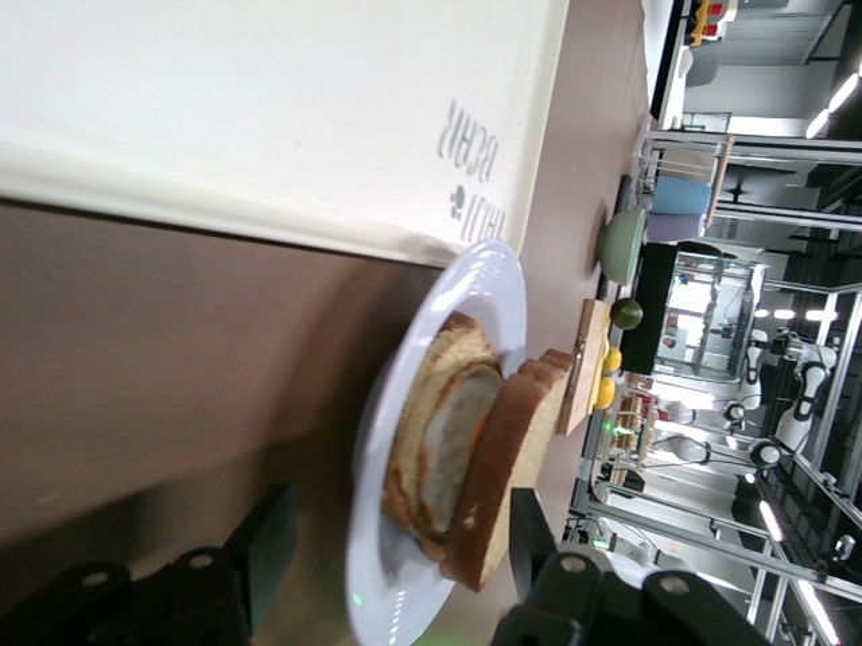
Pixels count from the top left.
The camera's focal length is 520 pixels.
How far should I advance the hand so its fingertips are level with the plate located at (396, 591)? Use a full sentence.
Looking down the gripper's axis, the fingertips are behind the plate located at (396, 591) by 8.5 cm.
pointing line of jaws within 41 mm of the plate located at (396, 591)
no
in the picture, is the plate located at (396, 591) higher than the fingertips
No.
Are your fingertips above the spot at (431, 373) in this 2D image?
No.
